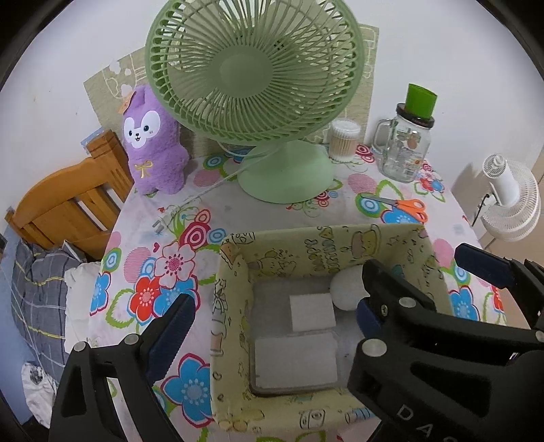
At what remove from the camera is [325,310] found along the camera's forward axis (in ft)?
0.645

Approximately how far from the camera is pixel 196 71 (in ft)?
0.425

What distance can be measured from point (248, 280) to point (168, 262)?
143mm

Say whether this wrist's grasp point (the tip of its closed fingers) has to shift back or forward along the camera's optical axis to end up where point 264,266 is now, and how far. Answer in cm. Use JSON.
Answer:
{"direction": "forward", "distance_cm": 7.7}

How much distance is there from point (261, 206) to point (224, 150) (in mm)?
190

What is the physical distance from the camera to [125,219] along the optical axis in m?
0.338

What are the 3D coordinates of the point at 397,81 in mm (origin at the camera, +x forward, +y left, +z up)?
(287, -256, 326)

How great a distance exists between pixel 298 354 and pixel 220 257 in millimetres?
112

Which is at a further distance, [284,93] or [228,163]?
[228,163]

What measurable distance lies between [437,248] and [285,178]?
10.77 inches

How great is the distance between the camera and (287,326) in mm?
212

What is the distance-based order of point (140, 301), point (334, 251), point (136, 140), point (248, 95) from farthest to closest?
point (136, 140) > point (140, 301) > point (334, 251) > point (248, 95)

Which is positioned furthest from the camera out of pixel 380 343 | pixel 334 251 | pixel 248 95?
pixel 334 251

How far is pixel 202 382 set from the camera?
18.6cm

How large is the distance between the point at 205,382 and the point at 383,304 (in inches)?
8.46

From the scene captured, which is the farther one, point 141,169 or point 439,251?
point 141,169

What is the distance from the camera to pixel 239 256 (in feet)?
0.608

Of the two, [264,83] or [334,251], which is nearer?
[264,83]

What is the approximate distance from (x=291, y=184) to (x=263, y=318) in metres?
0.208

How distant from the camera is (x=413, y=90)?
20.6 cm

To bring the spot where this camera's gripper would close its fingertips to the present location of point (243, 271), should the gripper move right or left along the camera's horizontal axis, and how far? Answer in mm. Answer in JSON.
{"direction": "left", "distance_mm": 30}

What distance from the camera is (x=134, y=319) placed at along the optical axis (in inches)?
9.04

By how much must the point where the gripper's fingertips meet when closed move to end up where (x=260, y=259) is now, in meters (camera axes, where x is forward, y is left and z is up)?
(0.067, 0.013, 0.015)

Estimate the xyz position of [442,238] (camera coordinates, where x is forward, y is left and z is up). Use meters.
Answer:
(0.264, -0.277, -0.001)

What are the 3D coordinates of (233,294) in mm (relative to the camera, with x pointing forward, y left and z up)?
(167, 34, -47)

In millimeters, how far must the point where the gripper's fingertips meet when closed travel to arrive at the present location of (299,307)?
79

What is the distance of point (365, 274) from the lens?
0.347ft
